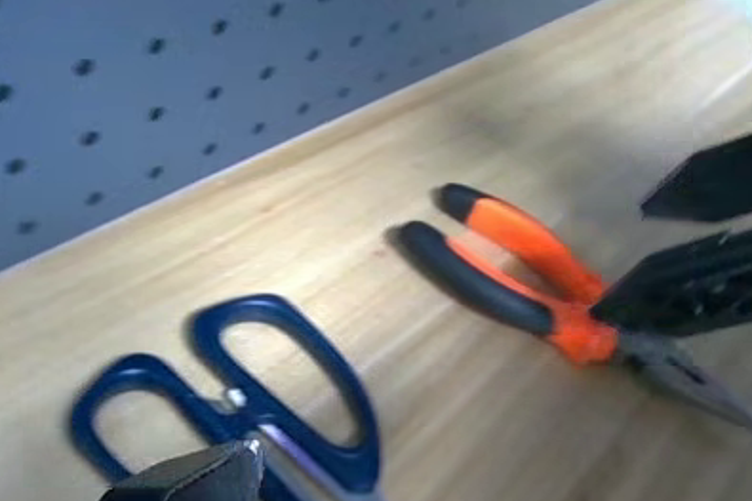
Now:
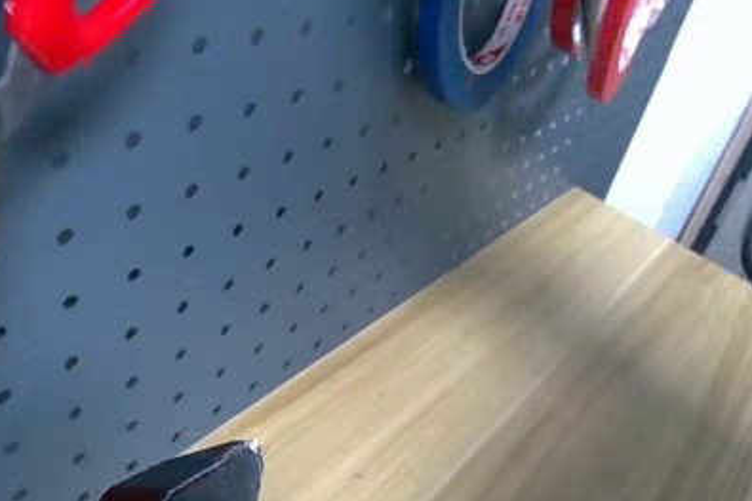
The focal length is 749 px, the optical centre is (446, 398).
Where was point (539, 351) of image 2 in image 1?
[614, 143]
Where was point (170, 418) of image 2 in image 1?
[147, 144]
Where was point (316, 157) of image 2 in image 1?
out of view
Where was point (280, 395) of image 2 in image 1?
[294, 149]
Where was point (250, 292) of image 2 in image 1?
out of view
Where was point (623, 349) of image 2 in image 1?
hidden
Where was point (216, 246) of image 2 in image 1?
out of view
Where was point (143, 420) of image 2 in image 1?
[109, 137]
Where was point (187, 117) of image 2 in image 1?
out of view
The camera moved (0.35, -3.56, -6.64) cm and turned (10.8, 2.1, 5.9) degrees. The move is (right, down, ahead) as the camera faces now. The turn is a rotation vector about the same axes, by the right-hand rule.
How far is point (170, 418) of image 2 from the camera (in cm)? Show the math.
Match in image 1: (147, 144)
Lens distortion: small
Corrected for the turn = (147, 144) rotated by (-10.8, -2.1, -5.9) degrees = (111, 323)
Disparity in y = 323 - 418 = -95 px
Pixels from centre = 323 - 398 = -75 px
Depth = (focal length * move down - pixels from centre * move ahead) / disparity = (749 * (-3.56) - (-75) * (-6.64)) / (-95) = (-2666.44 - 498) / (-95) = -3164.44 / (-95) = 33.3 cm
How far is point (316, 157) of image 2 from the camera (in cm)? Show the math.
Match in image 1: out of view, so can't triangulate
Depth by eye: about 31.2 cm
